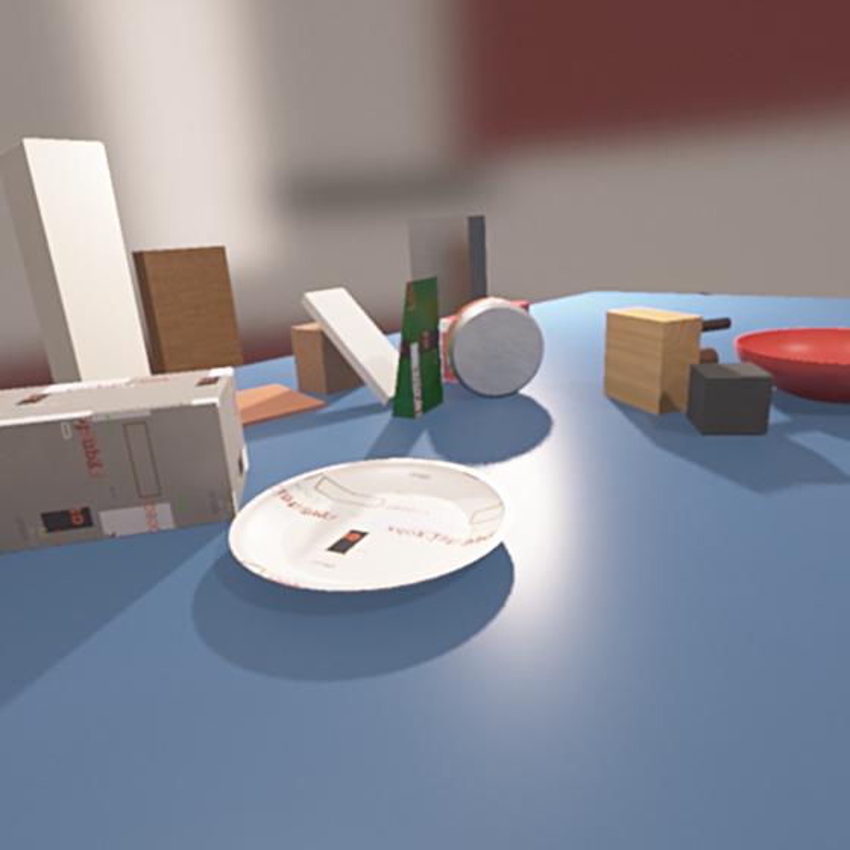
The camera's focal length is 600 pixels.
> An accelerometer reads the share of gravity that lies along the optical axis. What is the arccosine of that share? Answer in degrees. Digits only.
72
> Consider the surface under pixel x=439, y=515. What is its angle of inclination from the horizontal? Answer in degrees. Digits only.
0
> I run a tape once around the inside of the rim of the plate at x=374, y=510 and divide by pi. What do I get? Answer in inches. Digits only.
5.1
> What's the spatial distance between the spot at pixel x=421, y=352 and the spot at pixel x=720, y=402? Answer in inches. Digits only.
8.8
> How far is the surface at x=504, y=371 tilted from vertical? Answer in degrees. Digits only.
0
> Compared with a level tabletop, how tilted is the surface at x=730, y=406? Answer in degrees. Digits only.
90
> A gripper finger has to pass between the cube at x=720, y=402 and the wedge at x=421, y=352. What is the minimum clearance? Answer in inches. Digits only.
7.8
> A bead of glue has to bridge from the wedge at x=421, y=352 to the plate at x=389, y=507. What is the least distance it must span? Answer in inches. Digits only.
5.0
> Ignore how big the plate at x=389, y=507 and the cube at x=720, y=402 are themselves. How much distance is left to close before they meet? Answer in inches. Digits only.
6.9
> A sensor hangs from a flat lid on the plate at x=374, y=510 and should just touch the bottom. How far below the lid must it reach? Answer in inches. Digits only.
0.4
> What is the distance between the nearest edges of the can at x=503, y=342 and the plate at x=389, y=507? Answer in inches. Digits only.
6.8
